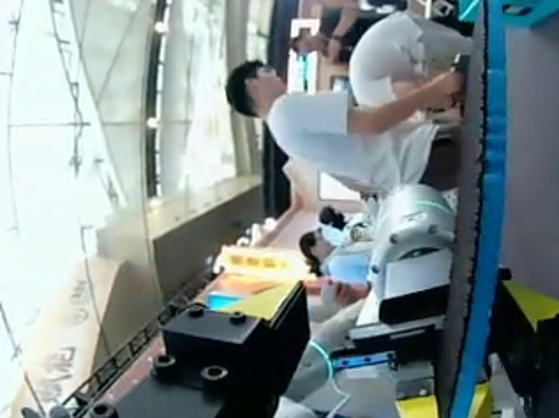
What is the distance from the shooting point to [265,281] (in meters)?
5.299

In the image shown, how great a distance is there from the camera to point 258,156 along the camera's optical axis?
7426 millimetres

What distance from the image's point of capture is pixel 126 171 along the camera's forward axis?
535.7 centimetres

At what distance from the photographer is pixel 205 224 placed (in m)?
6.761

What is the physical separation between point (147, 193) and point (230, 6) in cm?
338.4

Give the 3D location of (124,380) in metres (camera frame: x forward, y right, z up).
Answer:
(3.393, -1.758, -1.789)

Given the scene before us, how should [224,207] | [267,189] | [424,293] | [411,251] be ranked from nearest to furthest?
[424,293], [411,251], [224,207], [267,189]

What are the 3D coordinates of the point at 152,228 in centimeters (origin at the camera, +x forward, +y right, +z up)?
(583.3, -209.6, -36.5)

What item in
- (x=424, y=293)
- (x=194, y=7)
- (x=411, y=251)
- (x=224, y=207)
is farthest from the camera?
(x=224, y=207)

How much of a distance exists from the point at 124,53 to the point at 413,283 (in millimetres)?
5907

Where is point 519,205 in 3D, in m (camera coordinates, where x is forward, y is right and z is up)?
(0.626, 0.469, -0.005)

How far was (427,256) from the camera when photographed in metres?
0.271

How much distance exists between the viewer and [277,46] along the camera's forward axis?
20.883 feet

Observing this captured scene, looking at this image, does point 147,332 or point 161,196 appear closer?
point 147,332

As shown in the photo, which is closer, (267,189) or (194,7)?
(194,7)

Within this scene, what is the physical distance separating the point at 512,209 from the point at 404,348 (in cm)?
60.5

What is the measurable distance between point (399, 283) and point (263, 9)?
678.1 centimetres

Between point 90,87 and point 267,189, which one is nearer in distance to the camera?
point 90,87

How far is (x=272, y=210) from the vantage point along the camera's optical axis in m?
7.724

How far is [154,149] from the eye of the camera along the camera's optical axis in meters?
5.903

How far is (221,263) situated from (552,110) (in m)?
5.707

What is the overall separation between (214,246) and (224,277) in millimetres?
1533

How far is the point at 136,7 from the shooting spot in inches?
198.76
